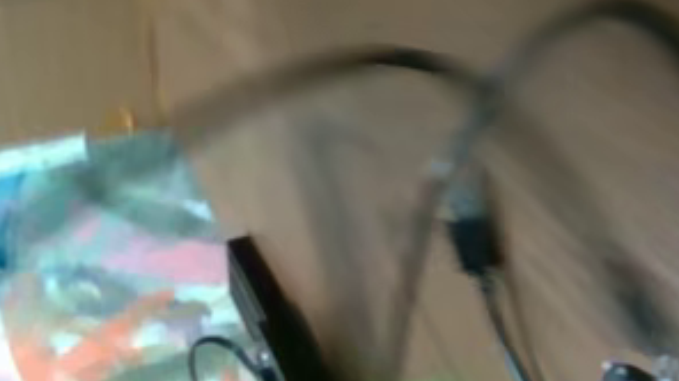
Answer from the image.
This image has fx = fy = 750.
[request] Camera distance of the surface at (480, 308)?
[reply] Looks like 0.31 metres.
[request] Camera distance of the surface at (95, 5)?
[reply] Looks like 0.84 metres.
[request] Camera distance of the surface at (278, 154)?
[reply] Looks like 0.51 metres.
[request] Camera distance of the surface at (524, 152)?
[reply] Looks like 0.26 metres.
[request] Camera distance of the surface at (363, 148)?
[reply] Looks like 0.37 metres.
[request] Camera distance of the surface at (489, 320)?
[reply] Looks like 0.30 metres.
